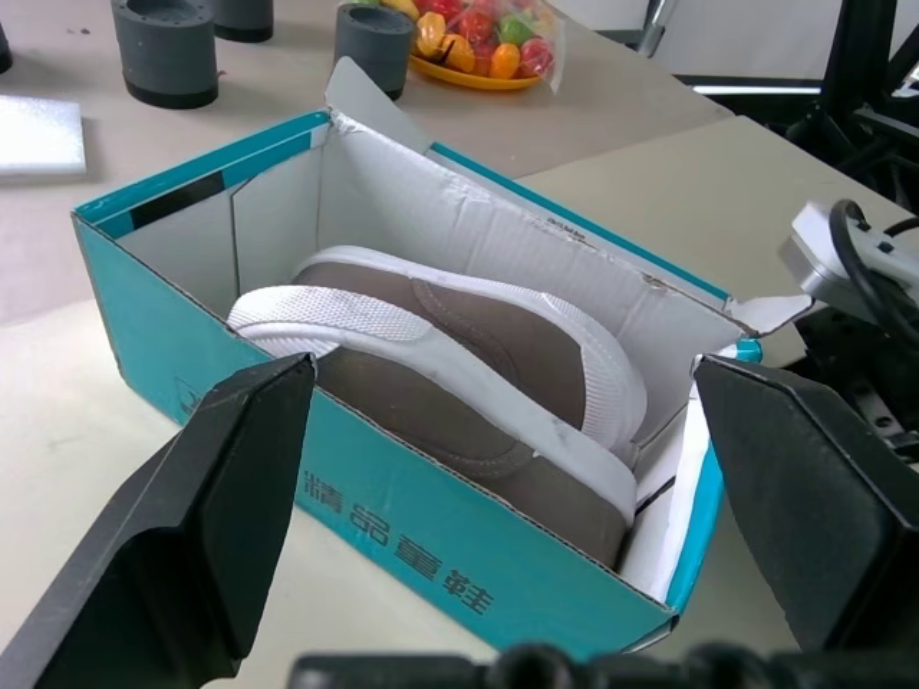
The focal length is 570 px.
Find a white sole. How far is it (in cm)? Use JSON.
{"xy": [282, 319], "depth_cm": 17.4}
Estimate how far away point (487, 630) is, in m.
0.19
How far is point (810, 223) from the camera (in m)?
0.21
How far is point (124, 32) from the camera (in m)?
0.35
